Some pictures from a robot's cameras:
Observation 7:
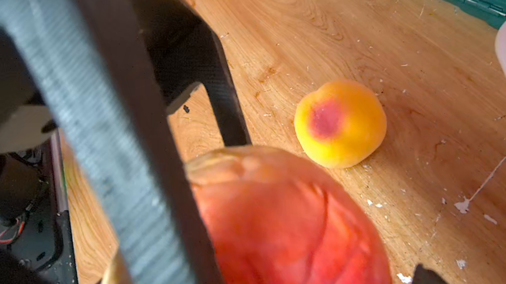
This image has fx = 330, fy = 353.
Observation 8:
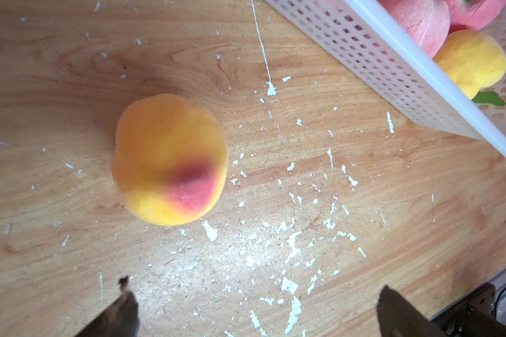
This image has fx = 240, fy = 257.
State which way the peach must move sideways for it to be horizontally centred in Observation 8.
right
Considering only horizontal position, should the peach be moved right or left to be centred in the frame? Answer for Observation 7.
left
